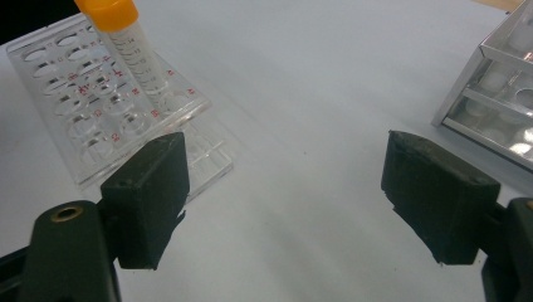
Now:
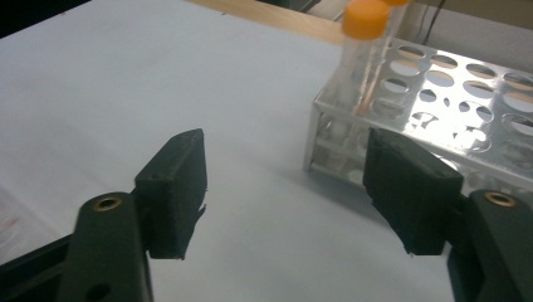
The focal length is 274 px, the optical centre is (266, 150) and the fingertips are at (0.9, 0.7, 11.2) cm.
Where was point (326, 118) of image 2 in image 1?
[486, 65]
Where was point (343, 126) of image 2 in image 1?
[503, 76]
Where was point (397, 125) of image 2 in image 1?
out of view
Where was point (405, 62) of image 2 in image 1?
out of view
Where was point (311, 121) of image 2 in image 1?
[465, 68]
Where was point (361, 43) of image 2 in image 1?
out of view
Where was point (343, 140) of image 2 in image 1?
[497, 91]
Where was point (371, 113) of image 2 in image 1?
out of view
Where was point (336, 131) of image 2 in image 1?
[489, 83]
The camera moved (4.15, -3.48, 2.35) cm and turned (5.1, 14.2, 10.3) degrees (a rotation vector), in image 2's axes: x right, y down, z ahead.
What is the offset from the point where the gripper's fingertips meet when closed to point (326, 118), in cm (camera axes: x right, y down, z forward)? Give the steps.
Match in image 1: (486, 65)
Lens distortion: small
With the camera's turn undone = (486, 65) rotated by (-5.1, -14.2, -10.3) degrees = (375, 74)
Disparity in x = 375 - 326 = 49 px
Pixels from centre = 375 - 266 = 109 px
Depth = (focal length · move right - pixels from centre · move ahead) / disparity = (274 · 4.15 - 109 · 2.35) / 49 = (1137.1 - 256.15) / 49 = 880.95 / 49 = 18.0 cm
Right of the camera = (x - centre x) · depth / focal length = (326 - 266) · 18.0 / 274 = 3.9 cm
Down from the camera = (y - centre y) · depth / focal length = (118 - 150) · 18.0 / 274 = -2.1 cm
From the fingertips = (right, down, depth) - fingertips = (3.9, -2.1, 18.0) - (0.9, 0.7, 11.2) = (3.0, -2.8, 6.8) cm
Is that point where the fingertips would close? no
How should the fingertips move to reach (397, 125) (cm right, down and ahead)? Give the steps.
Match in image 1: out of view, so can't triangulate
Depth by eye ≈ 15.4 cm
Right of the camera = (x - centre x) · depth / focal length = (397 - 266) · 15.4 / 274 = 7.4 cm
Down from the camera = (y - centre y) · depth / focal length = (125 - 150) · 15.4 / 274 = -1.4 cm
From the fingertips = (right, down, depth) - fingertips = (7.4, -1.4, 15.4) - (0.9, 0.7, 11.2) = (6.5, -2.1, 4.2) cm
Is that point where the fingertips would close? no
